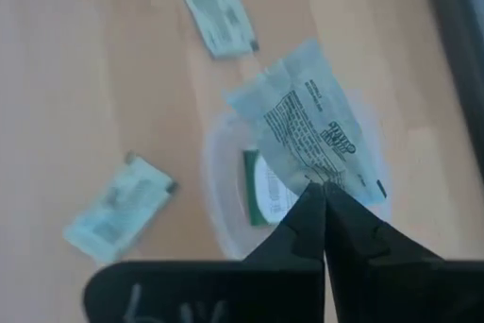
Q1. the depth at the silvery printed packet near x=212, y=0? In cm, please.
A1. 20.1 cm

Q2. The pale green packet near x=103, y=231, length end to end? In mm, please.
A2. 60 mm

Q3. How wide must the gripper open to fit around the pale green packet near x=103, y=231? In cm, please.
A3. 3.0 cm

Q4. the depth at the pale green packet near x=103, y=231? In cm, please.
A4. 17.2 cm

